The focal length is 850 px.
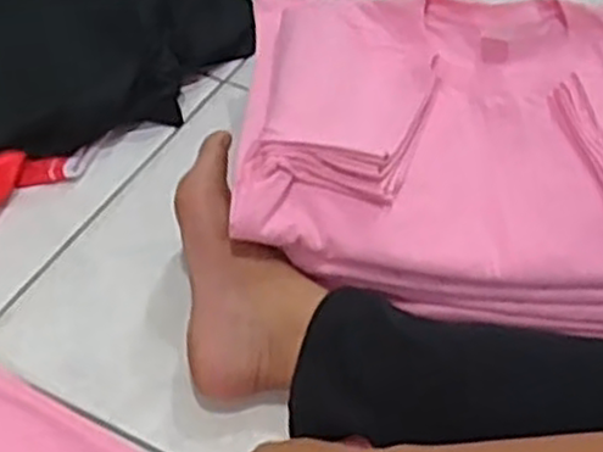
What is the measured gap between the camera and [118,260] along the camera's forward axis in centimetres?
84.8

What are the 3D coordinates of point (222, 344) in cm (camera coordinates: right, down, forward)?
(-6.3, 9.6, 73.0)

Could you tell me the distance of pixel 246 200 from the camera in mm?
743

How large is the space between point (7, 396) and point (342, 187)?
0.322 meters

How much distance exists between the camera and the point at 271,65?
85.1 cm

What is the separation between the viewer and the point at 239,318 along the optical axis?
0.734 metres

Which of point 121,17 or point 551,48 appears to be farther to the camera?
point 121,17

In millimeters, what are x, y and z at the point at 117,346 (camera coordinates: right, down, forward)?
(-160, 105, 801)

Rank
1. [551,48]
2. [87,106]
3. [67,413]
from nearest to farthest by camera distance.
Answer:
[67,413]
[551,48]
[87,106]

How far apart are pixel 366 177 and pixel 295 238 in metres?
0.080

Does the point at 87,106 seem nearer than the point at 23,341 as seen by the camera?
No

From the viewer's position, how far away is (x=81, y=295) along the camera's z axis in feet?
2.730

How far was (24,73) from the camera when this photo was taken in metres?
0.976

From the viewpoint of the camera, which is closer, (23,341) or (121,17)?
(23,341)

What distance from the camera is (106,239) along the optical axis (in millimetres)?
867

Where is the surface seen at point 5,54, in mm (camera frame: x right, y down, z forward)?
(-326, -194, 994)

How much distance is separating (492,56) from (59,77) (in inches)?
18.84

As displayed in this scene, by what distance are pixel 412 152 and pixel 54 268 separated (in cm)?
35.6

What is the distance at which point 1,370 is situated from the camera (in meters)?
0.769

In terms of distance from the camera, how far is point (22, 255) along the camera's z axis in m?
0.864

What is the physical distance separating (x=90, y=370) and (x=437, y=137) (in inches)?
14.84

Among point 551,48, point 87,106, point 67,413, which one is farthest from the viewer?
point 87,106

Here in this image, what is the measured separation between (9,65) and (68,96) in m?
0.079
